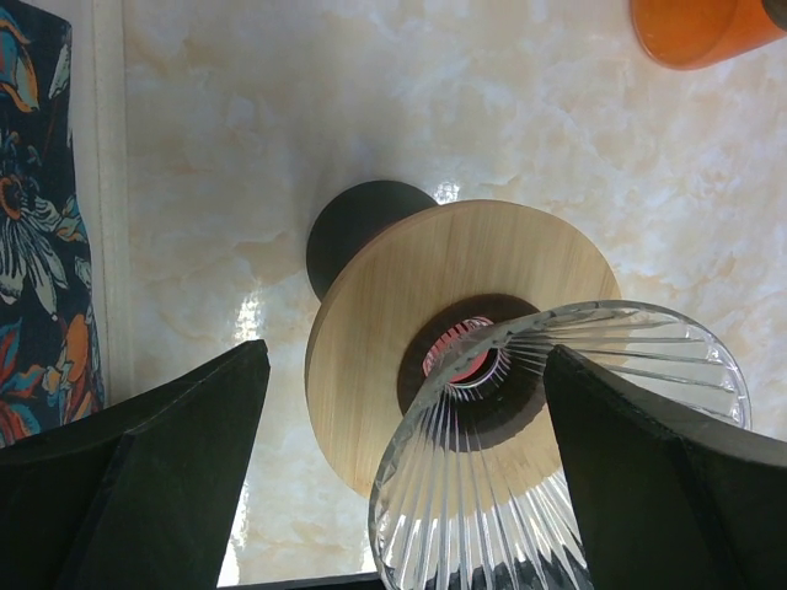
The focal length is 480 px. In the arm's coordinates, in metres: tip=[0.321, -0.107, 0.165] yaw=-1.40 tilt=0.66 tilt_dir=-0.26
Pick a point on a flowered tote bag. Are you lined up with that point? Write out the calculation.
Flowered tote bag: pixel (51, 374)
Going straight down, the gripper lands at: (397, 350)
Offset right in the image ≈ -0.114 m
Offset up in the image ≈ -0.013 m
Image right, in the arm's axes = (cos(yaw), sin(yaw)) = (cos(-1.40), sin(-1.40)) = (0.170, -0.985)
Image up, in the arm's axes = (-sin(yaw), cos(yaw)) = (0.985, 0.170)
Move = offset right · image right + offset up · image up = -0.114 · (0.170, -0.985) + (-0.013) · (0.985, 0.170) = (-0.032, 0.110) m
Goal = tip + move = (0.321, -0.107) + (-0.032, 0.110) = (0.289, 0.003) m
Length of the move = √((-0.032)² + 0.110²) = 0.115 m
Lined up (within 0.02 m)? 0.115 ≥ 0.02, so no
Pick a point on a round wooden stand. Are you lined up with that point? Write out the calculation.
Round wooden stand: pixel (455, 252)
Going straight down, the gripper lands at: (397, 350)
Offset right in the image ≈ 0.019 m
Offset up in the image ≈ 0.031 m
Image right, in the arm's axes = (cos(yaw), sin(yaw)) = (cos(-1.40), sin(-1.40)) = (0.170, -0.985)
Image up, in the arm's axes = (-sin(yaw), cos(yaw)) = (0.985, 0.170)
Move = offset right · image right + offset up · image up = 0.019 · (0.170, -0.985) + 0.031 · (0.985, 0.170) = (0.034, -0.013) m
Goal = tip + move = (0.321, -0.107) + (0.034, -0.013) = (0.355, -0.120) m
Length of the move = √(0.034² + (-0.013)²) = 0.036 m
Lined up (within 0.02 m)? 0.036 ≥ 0.02, so no
